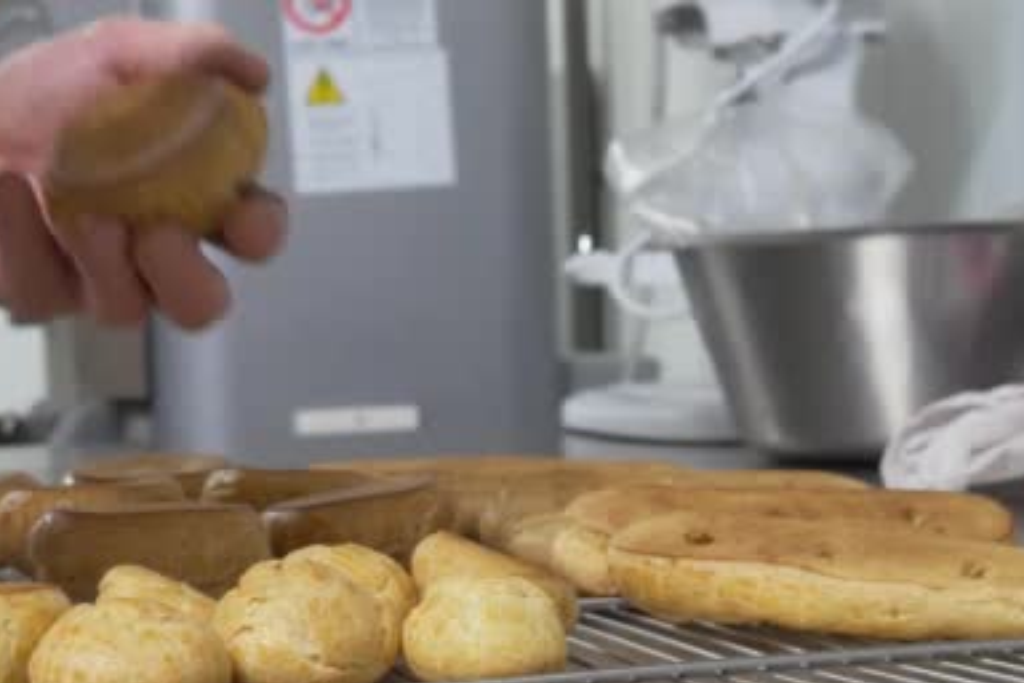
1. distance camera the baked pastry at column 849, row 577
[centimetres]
It's 87.4 centimeters away.
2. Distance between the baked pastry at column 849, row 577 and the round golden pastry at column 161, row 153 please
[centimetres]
My estimate is 26.8 centimeters.
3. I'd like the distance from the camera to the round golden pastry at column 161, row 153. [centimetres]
Somewhere near 101.6 centimeters.
